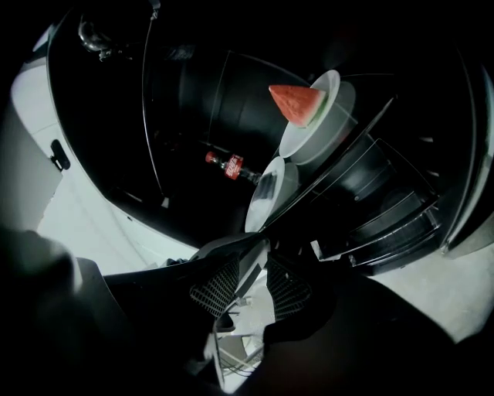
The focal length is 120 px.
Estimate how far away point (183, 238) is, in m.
0.200
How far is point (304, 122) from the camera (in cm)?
11.3
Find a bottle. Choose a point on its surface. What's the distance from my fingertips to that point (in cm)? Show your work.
Where the fingertips would meet: pixel (244, 252), depth: about 10.7 cm
Bottle: pixel (232, 167), depth: about 26.4 cm
Ahead = object depth - fingertip depth = 26.4 - 10.7 = 15.7 cm
Right of the fingertips: about -3.8 cm
Down from the fingertips: about -12.3 cm
Total distance = sqrt(ahead^2 + right^2 + down^2) = sqrt(15.7^2 + (-3.8)^2 + (-12.3)^2) = 20.3 cm
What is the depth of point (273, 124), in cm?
26.6
